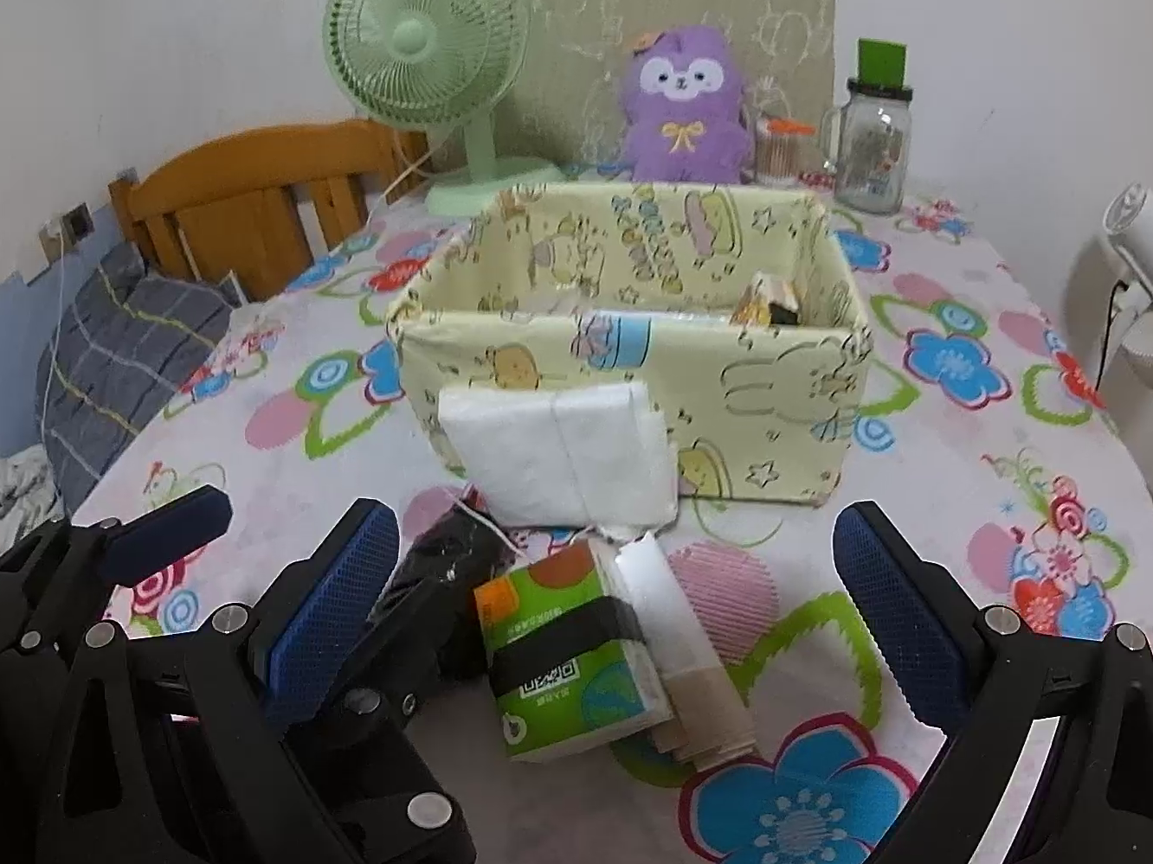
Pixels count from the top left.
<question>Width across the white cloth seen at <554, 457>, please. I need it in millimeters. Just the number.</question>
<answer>87</answer>
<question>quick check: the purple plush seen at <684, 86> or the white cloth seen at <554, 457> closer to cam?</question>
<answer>white cloth</answer>
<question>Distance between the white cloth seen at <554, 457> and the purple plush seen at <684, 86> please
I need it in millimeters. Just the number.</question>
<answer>470</answer>
